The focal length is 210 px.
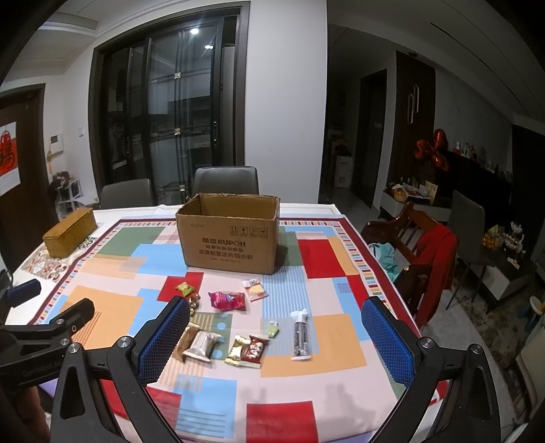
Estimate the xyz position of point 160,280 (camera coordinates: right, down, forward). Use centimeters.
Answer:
(-28.7, 11.4, 46.2)

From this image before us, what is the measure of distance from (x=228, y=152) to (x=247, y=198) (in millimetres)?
1199

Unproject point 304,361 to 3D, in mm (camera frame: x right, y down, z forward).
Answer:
(49, 213, 308)

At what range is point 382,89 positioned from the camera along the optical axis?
7.128 ft

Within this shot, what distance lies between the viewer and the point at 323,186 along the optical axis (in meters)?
3.609

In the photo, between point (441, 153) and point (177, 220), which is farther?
point (441, 153)

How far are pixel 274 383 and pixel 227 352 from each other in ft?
0.320

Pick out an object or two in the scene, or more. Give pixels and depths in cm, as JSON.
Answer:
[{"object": "open cardboard box", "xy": [229, 232], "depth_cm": 44.7}]

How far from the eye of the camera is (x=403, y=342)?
0.065 m

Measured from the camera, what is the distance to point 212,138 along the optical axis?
1.495 m

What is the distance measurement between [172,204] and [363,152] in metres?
2.974

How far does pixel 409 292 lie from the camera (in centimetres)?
62.8

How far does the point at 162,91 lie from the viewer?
1.268m

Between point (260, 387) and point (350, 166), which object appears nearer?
point (260, 387)

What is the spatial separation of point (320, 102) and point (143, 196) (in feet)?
4.391

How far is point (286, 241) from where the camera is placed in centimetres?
64.8

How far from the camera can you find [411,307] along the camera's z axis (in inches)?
26.15

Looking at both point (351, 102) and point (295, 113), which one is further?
point (351, 102)
